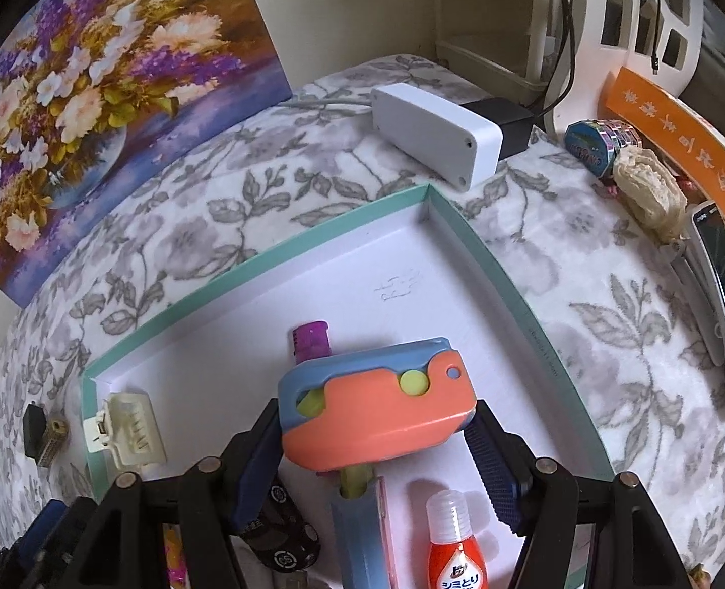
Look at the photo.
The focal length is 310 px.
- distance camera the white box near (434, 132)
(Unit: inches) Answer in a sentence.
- From where the picture was taken, the white box near (434, 132) is about 7.4 in away.
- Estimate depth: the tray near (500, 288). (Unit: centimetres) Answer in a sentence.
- The tray near (500, 288) appears at a camera distance of 14.4 cm.
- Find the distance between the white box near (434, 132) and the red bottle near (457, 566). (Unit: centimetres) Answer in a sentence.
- In the real scene, the white box near (434, 132) and the red bottle near (457, 566) are separated by 24.4 cm, point to point.
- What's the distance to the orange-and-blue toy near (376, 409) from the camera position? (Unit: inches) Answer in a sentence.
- The range from the camera to the orange-and-blue toy near (376, 409) is 3.7 in.
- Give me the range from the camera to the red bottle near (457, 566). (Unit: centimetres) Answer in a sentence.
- The red bottle near (457, 566) appears at a camera distance of 8.7 cm.
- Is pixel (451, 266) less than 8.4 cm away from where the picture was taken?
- No.
